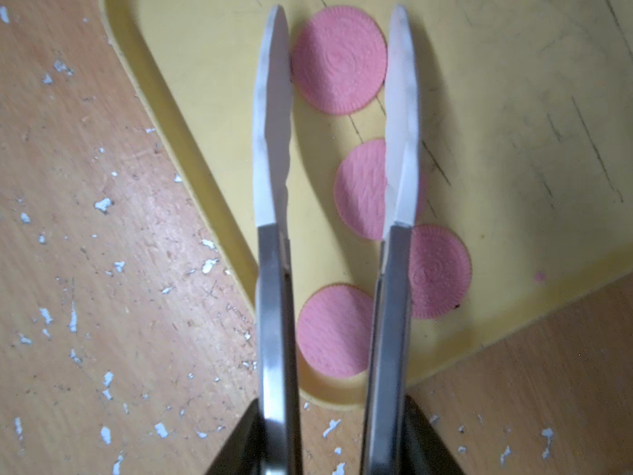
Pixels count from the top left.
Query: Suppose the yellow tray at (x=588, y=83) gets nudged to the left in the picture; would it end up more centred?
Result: yes
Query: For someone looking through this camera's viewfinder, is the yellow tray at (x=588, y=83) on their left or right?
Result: right
